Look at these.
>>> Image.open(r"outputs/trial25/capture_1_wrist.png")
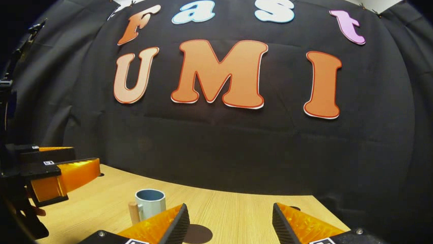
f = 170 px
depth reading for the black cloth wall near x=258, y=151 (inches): 22
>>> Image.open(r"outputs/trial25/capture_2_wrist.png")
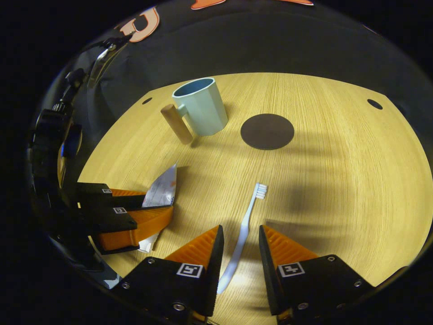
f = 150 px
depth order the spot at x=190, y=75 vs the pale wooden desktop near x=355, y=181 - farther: spot at x=190, y=75
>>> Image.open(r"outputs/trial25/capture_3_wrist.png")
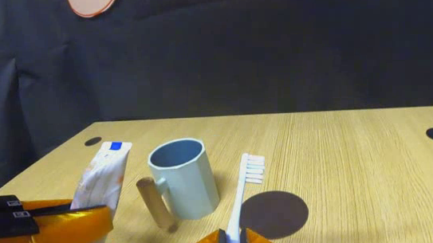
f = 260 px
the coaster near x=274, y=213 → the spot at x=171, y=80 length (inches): 18
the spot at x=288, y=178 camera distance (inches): 14
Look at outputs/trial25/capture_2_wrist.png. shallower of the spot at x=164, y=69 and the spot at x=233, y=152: spot at x=233, y=152
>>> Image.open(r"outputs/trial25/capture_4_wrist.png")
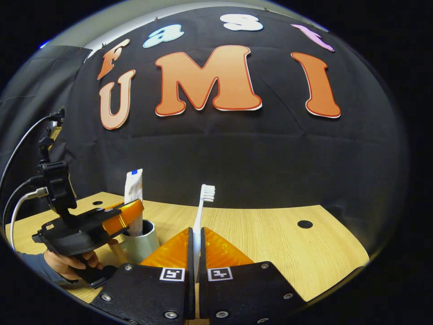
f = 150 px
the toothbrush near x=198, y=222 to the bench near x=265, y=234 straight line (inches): 11
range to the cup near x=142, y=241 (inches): 7
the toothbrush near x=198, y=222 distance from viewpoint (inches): 6
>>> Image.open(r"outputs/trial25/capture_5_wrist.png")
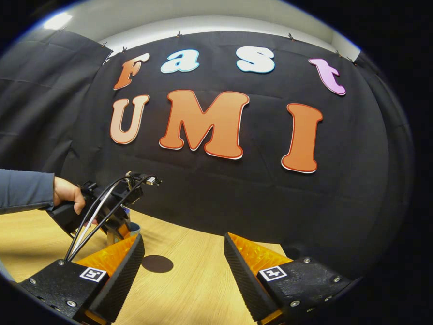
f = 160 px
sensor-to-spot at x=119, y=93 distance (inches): 28
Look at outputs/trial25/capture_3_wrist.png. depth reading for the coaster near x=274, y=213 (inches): 12
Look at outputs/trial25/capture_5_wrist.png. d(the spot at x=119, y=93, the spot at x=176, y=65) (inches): 16
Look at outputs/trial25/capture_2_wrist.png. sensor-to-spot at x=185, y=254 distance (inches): 3
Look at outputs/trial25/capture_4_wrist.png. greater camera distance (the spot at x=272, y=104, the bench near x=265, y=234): spot at x=272, y=104
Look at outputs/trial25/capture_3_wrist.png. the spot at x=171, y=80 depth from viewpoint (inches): 25
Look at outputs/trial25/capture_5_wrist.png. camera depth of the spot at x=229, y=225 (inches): 23
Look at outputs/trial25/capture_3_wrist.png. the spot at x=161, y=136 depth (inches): 24
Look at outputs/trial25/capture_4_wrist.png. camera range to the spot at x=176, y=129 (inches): 18
